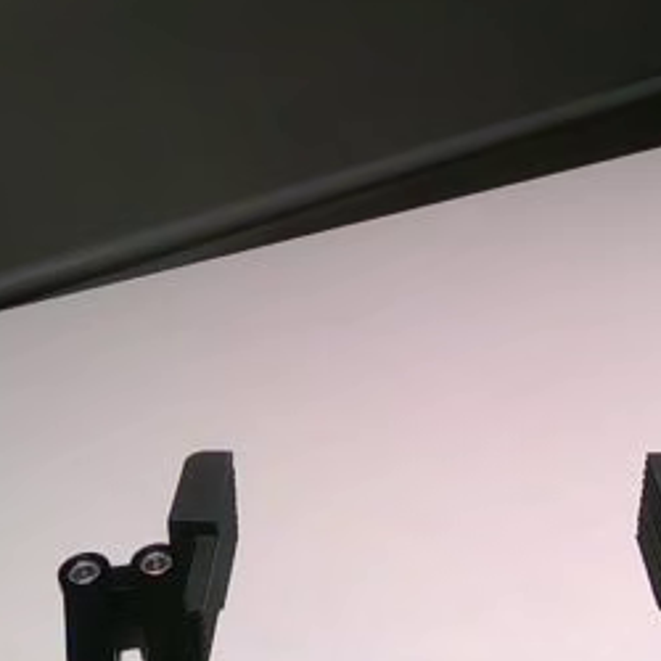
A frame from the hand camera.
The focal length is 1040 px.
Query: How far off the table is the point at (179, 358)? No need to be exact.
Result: 0 centimeters.
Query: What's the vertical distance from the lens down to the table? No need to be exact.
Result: 22 centimeters.
